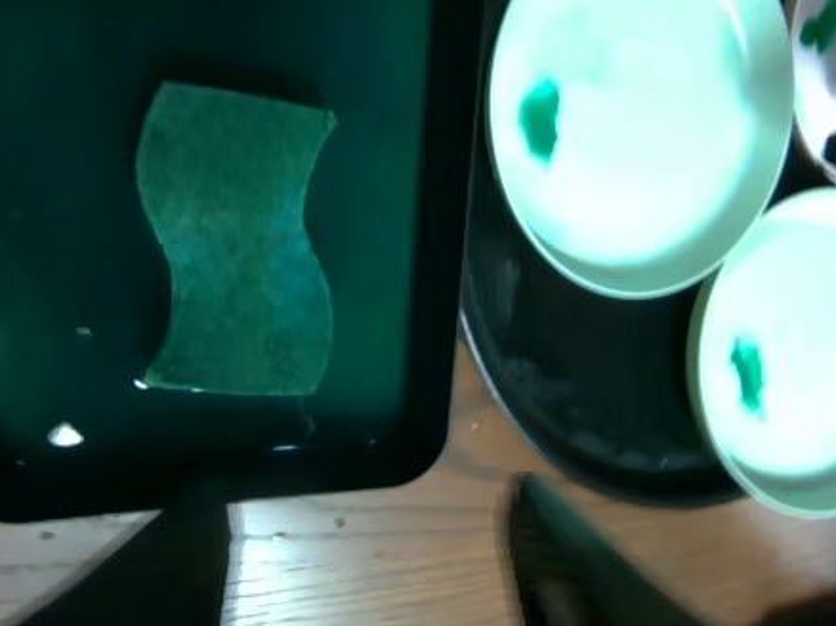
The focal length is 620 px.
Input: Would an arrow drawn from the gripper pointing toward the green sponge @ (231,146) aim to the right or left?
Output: Left
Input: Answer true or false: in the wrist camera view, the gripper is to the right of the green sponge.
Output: True
